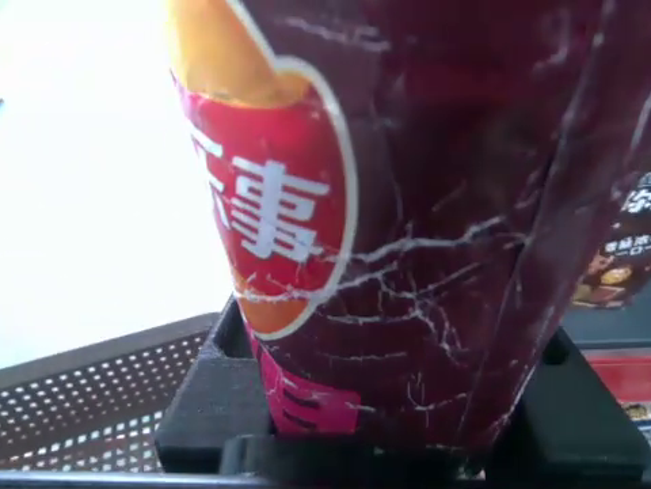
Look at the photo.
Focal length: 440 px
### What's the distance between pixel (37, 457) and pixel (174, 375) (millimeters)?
131 millimeters.

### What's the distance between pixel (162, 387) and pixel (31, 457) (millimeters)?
120 millimeters.

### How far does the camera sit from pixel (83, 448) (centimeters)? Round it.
39 centimeters.

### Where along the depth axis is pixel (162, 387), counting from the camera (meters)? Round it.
0.40 meters.

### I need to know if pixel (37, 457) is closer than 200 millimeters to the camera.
No.

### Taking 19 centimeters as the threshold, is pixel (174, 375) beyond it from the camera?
Yes.

